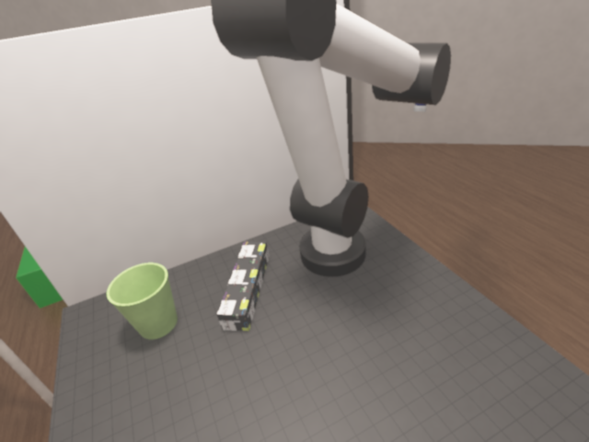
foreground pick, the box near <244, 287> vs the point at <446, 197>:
the box near <244, 287>
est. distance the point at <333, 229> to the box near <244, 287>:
178 millimetres
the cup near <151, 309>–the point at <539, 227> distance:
1927 millimetres
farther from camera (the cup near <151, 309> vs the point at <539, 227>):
the point at <539, 227>
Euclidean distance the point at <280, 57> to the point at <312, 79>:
50 millimetres
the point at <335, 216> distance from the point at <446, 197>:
1758 millimetres
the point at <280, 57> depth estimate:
399 millimetres
